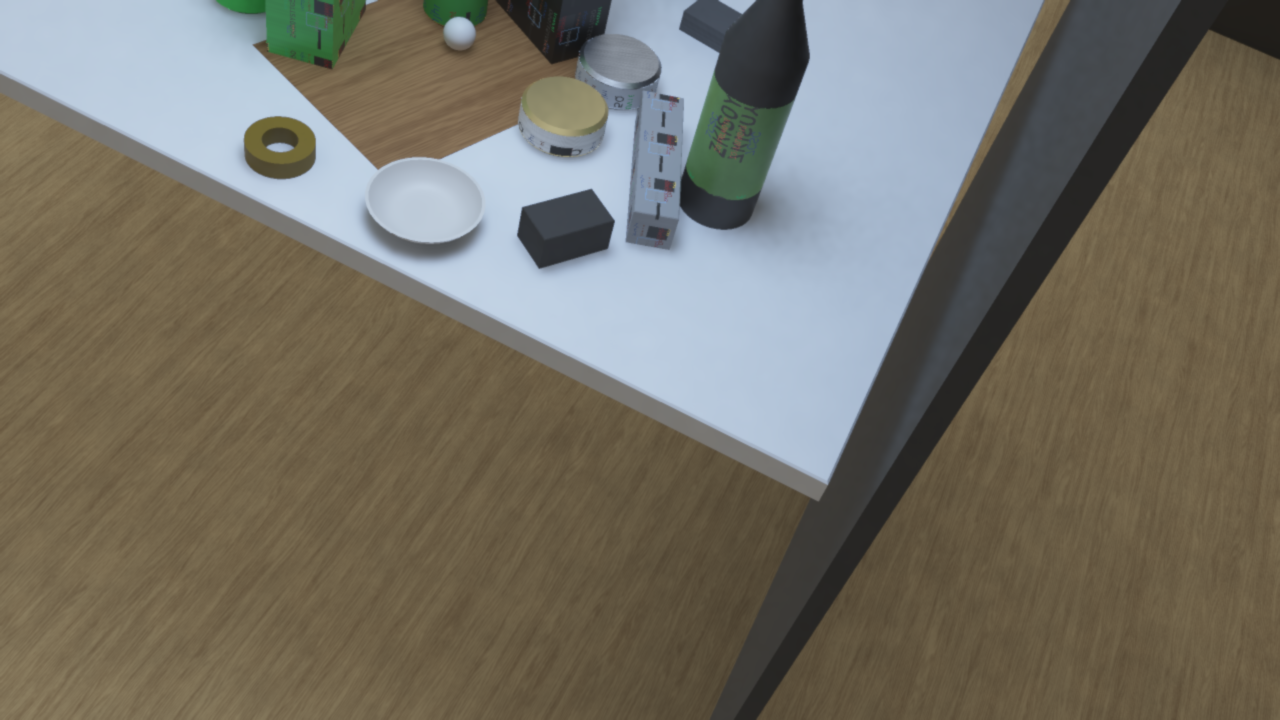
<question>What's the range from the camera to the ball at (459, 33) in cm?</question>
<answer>128 cm</answer>
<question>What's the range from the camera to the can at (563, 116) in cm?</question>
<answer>122 cm</answer>
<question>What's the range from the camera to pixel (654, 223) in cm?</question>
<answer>116 cm</answer>
